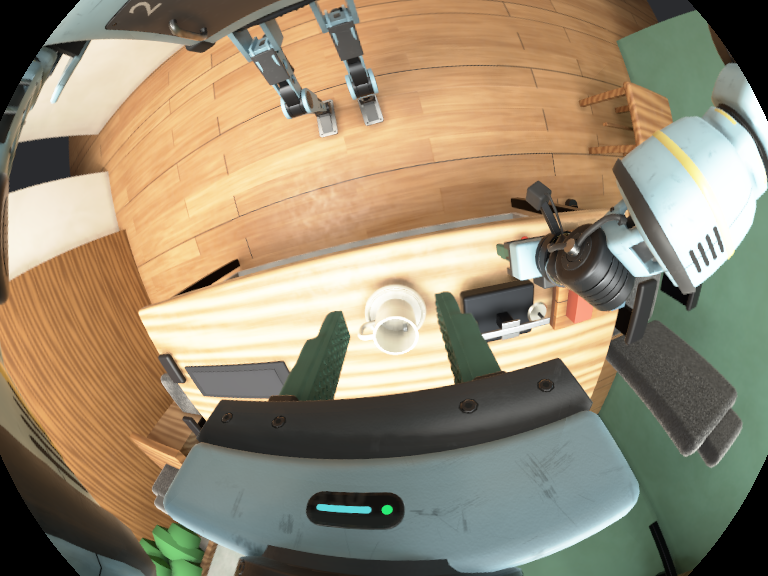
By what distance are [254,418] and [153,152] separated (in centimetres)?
209.4

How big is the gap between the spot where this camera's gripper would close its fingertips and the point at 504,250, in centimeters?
28.8

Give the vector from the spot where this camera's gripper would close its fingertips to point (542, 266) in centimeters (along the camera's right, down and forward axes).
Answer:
(18.4, -4.3, 10.6)

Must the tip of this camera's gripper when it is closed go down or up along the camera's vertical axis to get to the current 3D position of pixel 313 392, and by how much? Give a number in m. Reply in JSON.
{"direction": "down", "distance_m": 0.024}

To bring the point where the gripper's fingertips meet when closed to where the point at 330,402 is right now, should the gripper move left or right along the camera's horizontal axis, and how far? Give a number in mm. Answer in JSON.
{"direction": "left", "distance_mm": 19}

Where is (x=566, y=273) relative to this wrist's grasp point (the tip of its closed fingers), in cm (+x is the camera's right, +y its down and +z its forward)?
(16.9, -3.1, 4.4)

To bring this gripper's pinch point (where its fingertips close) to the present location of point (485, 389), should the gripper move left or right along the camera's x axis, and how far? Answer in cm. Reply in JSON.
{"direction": "right", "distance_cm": 2.1}

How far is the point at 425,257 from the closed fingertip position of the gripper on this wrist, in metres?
0.399

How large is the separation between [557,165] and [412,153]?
0.828 metres

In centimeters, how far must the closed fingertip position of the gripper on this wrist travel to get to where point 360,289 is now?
41.9

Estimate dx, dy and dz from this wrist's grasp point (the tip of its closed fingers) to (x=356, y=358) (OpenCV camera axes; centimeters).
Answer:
(-7.6, 16.8, 49.2)

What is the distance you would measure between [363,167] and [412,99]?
43.4 cm

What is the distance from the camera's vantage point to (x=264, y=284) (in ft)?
1.873

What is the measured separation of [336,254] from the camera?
0.547 metres

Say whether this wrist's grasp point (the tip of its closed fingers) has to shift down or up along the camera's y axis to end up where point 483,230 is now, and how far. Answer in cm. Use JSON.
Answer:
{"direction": "up", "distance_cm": 14.1}

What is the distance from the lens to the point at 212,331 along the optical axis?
2.095ft

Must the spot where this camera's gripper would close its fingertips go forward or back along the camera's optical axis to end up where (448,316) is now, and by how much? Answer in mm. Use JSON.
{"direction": "back", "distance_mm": 34}

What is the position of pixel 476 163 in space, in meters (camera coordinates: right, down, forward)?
(0.462, -0.622, 1.099)

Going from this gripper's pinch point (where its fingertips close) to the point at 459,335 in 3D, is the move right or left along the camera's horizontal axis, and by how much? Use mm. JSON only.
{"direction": "right", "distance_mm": 27}

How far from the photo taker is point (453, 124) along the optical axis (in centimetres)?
102.8
